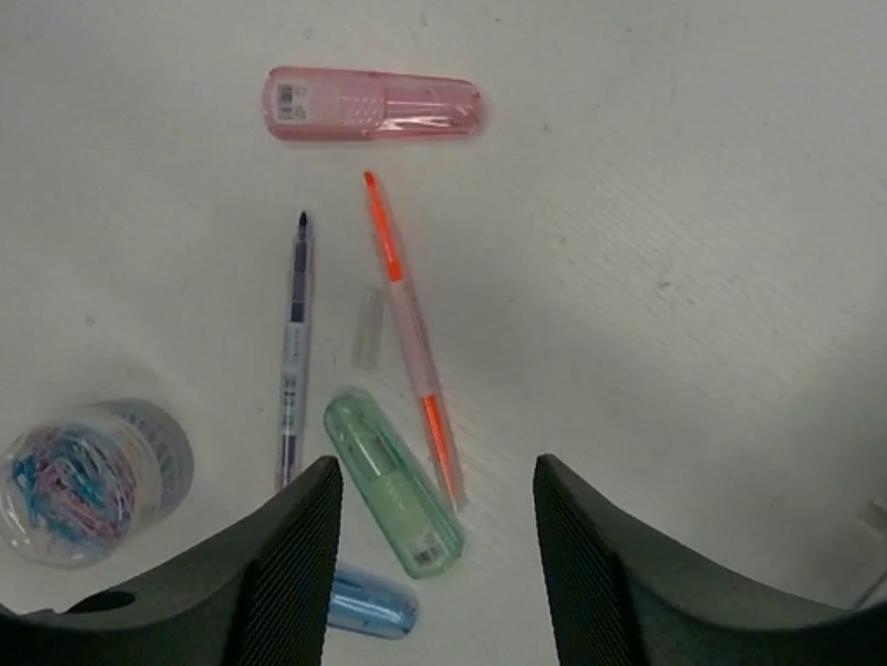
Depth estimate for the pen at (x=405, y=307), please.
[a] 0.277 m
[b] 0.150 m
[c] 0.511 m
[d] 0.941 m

a

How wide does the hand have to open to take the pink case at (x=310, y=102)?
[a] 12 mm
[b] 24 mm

b

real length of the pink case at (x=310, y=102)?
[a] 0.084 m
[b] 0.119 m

a

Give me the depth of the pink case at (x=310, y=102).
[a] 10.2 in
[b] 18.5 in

a

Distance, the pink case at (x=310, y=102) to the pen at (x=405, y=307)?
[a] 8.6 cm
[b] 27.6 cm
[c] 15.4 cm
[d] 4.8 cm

a

